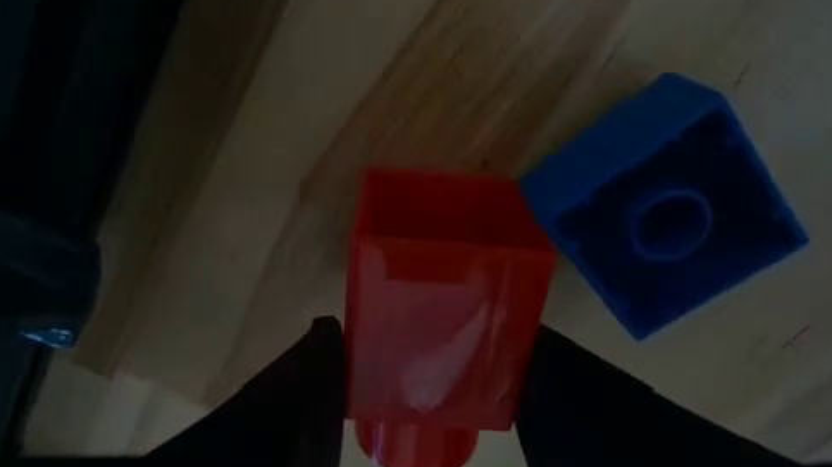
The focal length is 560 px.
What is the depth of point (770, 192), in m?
0.084
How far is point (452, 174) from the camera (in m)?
0.106
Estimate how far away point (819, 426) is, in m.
0.135
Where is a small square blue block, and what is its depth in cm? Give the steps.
Pixel: (655, 200)
Opposite edges: (606, 116), (712, 296)
Size in the image = √((712 − 606)² + (296 − 116)²) = 209 px
Actual size ≈ 3.5 cm
Distance from the camera = focal length × actual size / size in the image = 560 × 3.5 / 209 = 9.4 cm
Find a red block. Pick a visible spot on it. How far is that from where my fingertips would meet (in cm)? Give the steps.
Where the fingertips would meet: at (438, 347), depth ≈ 11.0 cm
Red block: at (453, 252), depth ≈ 8.4 cm
Ahead = object depth − fingertip depth = 8.4 − 11.0 = -2.6 cm
Right of the fingertips ≈ 0.0 cm
Down from the fingertips ≈ -1.9 cm
Total distance = √(ahead² + right² + down²) = √((-2.6)² + 0.0² + (-1.9)²) = 3.2 cm
